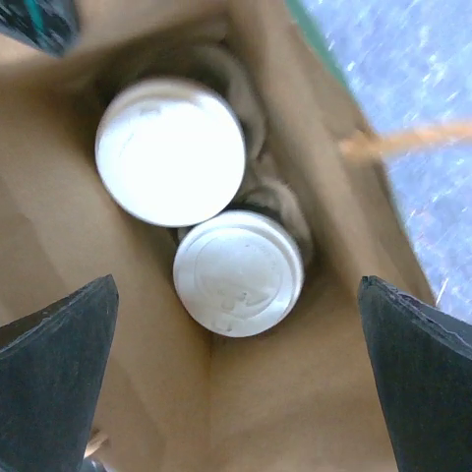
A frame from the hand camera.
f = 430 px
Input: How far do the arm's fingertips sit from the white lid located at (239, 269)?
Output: 13.6 centimeters
